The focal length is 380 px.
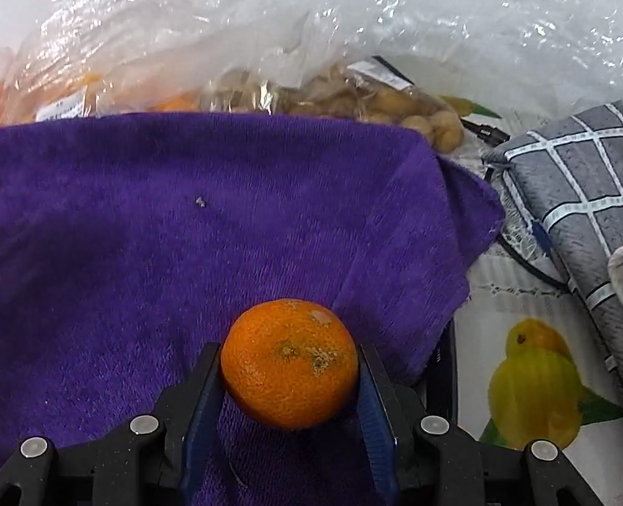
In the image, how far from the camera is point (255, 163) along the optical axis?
0.192 meters

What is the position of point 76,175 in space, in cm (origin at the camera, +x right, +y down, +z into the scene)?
(-14.8, -5.0, 20.1)

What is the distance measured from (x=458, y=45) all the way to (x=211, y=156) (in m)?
0.140

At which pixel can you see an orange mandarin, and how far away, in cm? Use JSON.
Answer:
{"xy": [289, 360], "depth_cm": 9.9}

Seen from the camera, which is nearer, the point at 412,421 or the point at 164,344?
the point at 412,421

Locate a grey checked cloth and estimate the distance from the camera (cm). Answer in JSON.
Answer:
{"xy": [587, 221], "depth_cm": 14.5}

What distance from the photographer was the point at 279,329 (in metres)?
0.106

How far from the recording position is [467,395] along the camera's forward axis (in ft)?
0.432

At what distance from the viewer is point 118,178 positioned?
200 mm

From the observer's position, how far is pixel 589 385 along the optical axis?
0.130 meters

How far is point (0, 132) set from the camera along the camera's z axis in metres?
0.196

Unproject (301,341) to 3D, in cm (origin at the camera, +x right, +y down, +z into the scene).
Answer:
(-0.3, 2.5, 10.3)

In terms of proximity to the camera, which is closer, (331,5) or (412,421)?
(412,421)

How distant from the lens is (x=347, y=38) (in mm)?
154

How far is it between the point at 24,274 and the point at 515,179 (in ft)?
0.864

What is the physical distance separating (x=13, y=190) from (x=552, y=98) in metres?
0.369

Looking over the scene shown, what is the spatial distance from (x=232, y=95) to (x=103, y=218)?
0.331 feet

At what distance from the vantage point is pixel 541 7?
12.4cm

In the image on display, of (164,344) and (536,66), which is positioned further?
(536,66)
